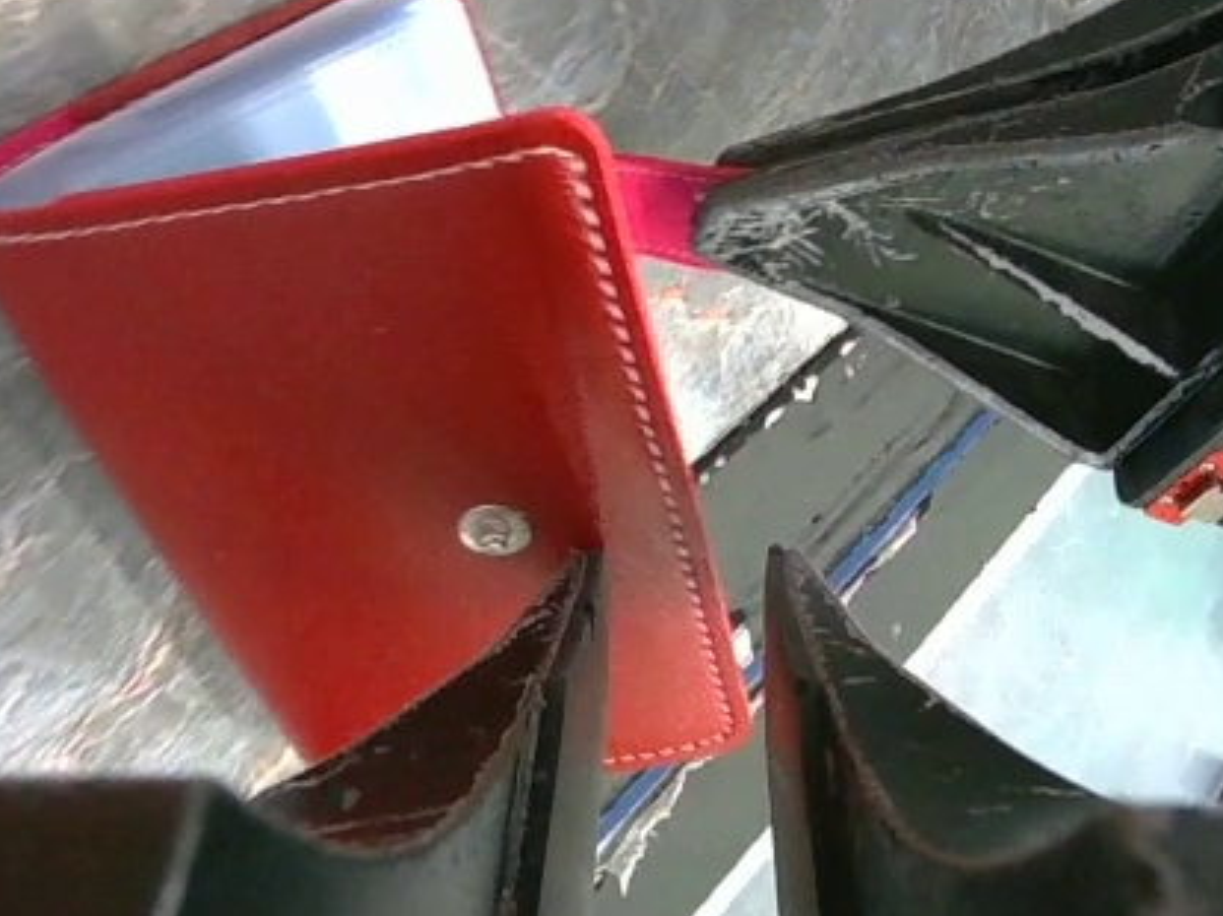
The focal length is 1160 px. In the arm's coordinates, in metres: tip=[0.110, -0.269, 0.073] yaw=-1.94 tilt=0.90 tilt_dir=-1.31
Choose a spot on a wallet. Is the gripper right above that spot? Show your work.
Wallet: pixel (332, 361)
Where the gripper would land: (667, 576)
Error right in the image: about -0.032 m
Error up in the image: about 0.032 m
Image right, in the arm's axes = (cos(yaw), sin(yaw)) = (cos(-1.94), sin(-1.94)) = (-0.361, -0.933)
Image up, in the arm's axes = (-sin(yaw), cos(yaw)) = (0.933, -0.361)
Move = error right * image right + error up * image up = -0.032 * (-0.361, -0.933) + 0.032 * (0.933, -0.361) = (0.041, 0.018) m
Goal = tip + move = (0.110, -0.269) + (0.041, 0.018) = (0.151, -0.251) m
Length of the move = sqrt(0.041^2 + 0.018^2) = 0.045 m
Lined up (within 0.02 m)? 0.045 >= 0.02, so no
